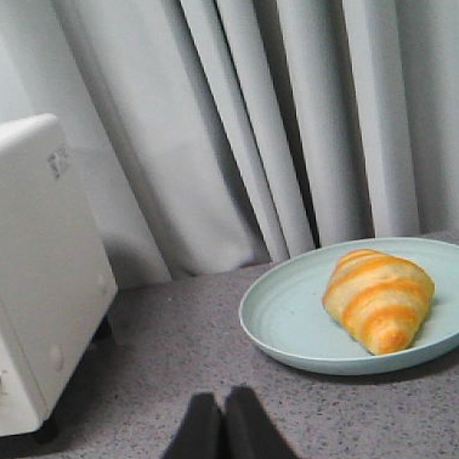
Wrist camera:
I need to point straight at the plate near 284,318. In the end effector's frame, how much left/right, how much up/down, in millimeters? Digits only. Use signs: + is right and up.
(55, -143)
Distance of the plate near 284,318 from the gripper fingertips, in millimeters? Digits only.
391
